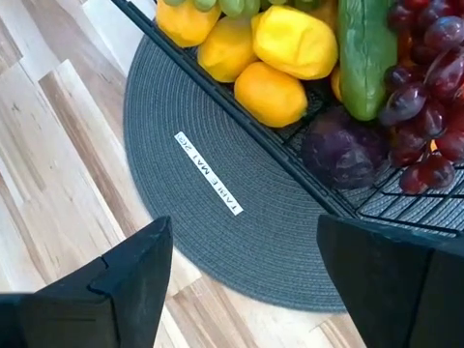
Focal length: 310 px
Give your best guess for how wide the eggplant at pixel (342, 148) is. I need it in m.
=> Approx. 0.058 meters
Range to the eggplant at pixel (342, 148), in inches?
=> Approx. 8.8 inches
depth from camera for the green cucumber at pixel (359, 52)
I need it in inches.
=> Approx. 8.0 inches
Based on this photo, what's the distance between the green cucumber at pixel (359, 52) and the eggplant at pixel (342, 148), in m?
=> Approx. 0.064 meters
